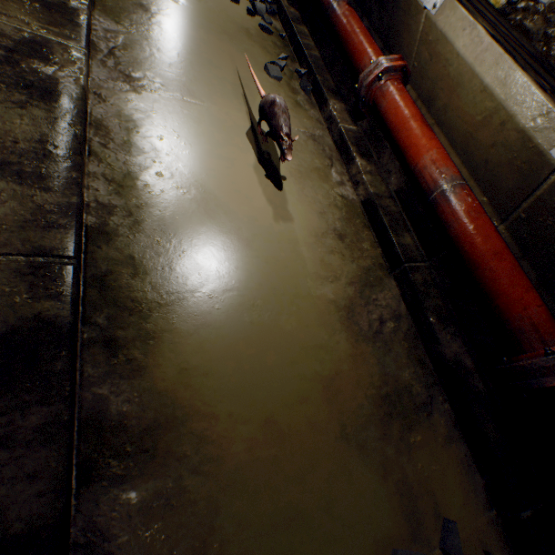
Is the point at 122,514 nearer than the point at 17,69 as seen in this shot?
Yes

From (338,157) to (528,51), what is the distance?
134 cm

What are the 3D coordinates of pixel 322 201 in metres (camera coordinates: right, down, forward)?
(0.29, -0.50, 1.93)

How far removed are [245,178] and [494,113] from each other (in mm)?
1294

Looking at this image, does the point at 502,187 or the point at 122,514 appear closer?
the point at 122,514

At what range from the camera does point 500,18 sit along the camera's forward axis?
92.7 inches

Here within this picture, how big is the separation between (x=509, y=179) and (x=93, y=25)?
255cm

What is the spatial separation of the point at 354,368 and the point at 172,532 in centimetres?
94

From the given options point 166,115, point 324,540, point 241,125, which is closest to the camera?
point 324,540

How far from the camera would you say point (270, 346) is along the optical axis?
4.18 feet

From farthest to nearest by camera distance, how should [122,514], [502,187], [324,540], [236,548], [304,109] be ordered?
[304,109], [502,187], [324,540], [236,548], [122,514]

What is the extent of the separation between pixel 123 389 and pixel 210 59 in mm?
2336

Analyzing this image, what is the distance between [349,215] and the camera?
1979 millimetres

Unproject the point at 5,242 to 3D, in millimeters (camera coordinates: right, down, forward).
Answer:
(-862, -111, 914)

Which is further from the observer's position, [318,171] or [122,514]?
[318,171]

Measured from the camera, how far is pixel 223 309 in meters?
1.26

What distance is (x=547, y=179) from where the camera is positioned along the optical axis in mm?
1268

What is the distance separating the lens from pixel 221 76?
2.13 m

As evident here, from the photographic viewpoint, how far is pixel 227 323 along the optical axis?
1.24 metres

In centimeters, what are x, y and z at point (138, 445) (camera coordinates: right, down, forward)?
(-44, 54, 92)

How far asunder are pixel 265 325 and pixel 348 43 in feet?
7.64

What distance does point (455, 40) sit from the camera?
157 cm

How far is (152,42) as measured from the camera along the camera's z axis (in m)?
1.98
